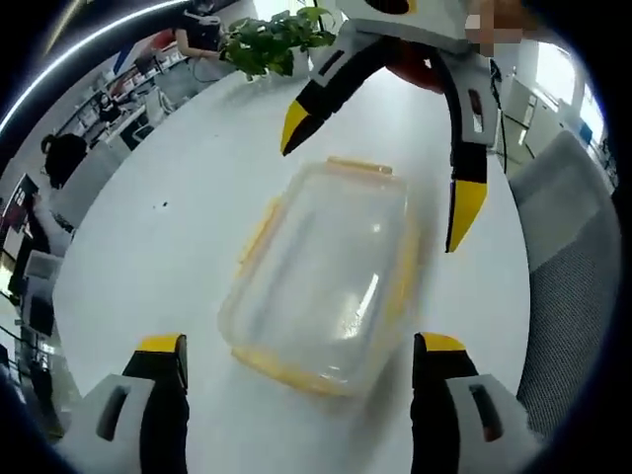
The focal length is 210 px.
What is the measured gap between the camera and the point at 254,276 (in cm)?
22.3

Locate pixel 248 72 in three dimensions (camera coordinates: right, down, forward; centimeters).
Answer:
(-20.8, -56.1, 51.4)

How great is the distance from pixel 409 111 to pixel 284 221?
0.377 meters

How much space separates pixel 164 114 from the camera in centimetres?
191.6

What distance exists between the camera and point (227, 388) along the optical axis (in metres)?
0.162

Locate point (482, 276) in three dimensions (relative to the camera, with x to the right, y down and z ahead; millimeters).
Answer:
(191, 42, 171)

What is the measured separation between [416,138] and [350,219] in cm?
21.9

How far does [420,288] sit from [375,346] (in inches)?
2.80

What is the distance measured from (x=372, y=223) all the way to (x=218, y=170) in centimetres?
28.6

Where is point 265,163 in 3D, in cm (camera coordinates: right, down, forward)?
(-7.4, -12.5, 32.3)

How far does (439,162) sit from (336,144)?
172 mm

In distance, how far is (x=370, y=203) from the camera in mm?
245

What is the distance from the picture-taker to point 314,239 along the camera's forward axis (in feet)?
0.767

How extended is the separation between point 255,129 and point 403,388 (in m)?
0.497

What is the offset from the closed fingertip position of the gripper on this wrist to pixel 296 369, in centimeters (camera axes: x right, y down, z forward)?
(-1.0, 6.9, 4.2)

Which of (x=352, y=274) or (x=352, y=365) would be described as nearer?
(x=352, y=365)

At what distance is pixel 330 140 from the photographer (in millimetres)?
327

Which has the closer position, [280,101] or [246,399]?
[246,399]

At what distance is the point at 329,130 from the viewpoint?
0.345 meters

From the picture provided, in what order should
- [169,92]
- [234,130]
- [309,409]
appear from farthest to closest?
[169,92], [234,130], [309,409]

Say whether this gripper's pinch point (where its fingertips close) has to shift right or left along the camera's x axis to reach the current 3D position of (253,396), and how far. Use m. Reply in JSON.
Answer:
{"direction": "left", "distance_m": 0.053}

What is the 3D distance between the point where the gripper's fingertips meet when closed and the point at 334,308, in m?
0.073

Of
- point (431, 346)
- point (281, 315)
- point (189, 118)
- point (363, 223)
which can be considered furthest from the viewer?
point (189, 118)

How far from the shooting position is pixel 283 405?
148mm

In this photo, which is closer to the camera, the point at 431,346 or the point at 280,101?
the point at 431,346

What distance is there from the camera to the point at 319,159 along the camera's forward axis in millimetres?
304

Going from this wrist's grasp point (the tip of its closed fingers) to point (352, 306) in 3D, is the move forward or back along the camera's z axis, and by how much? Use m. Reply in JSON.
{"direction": "forward", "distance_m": 0.064}
